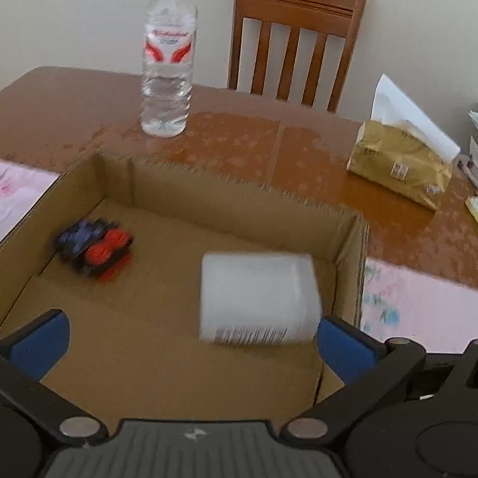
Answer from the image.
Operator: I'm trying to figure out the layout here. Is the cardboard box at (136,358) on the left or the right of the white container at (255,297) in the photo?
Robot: left
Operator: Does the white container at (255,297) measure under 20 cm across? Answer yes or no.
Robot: yes
